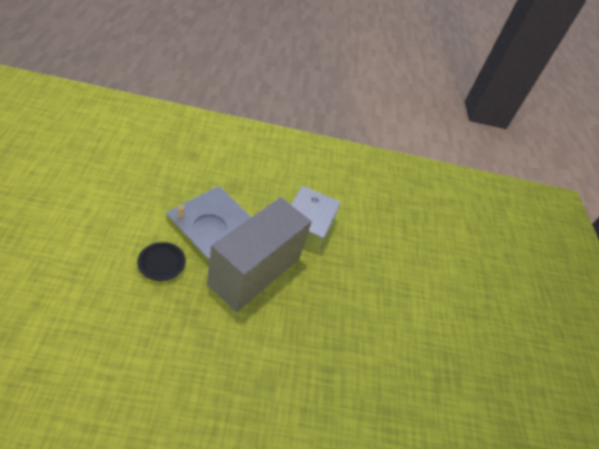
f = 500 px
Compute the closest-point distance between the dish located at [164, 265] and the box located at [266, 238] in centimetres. 3
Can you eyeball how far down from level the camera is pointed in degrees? 49
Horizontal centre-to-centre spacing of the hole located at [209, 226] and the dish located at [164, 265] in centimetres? 7
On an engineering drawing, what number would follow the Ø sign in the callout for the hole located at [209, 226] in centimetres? 4
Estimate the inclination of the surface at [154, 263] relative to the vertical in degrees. 89
